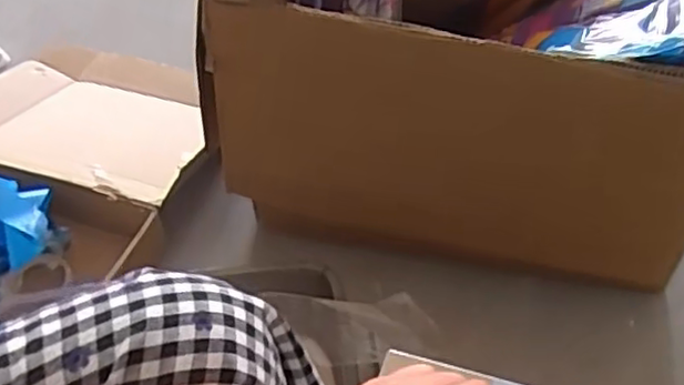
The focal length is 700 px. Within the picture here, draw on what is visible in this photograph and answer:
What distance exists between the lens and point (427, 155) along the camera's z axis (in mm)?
813

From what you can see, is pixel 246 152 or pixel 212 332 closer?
pixel 212 332

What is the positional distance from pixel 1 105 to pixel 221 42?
23.84 inches

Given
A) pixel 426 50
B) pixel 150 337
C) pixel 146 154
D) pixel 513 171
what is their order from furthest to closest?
pixel 146 154, pixel 513 171, pixel 426 50, pixel 150 337

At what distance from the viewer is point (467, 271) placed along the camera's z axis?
95.0 centimetres

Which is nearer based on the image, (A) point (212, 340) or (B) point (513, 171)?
(A) point (212, 340)

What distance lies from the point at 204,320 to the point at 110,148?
2.940ft

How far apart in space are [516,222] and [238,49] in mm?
391

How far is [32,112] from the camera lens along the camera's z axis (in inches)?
48.12

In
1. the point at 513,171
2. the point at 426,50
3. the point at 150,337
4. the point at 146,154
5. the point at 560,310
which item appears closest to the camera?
the point at 150,337

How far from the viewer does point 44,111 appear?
4.021 ft

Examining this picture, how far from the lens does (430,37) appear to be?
2.236ft

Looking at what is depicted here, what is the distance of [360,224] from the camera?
3.010ft

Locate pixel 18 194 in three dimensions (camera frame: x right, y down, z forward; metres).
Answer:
(-0.413, -0.001, 0.983)

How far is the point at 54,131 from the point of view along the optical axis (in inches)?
47.72

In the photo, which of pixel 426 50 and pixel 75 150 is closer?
pixel 426 50

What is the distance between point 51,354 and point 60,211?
2.429ft

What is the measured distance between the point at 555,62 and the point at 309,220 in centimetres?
41.7

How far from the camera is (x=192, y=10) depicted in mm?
1650

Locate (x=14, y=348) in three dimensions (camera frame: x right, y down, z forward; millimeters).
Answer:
(-144, 69, 345)

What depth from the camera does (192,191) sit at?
97.9 centimetres

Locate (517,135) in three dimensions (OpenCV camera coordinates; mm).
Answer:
(198, -64, 765)

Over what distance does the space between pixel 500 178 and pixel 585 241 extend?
0.15 meters
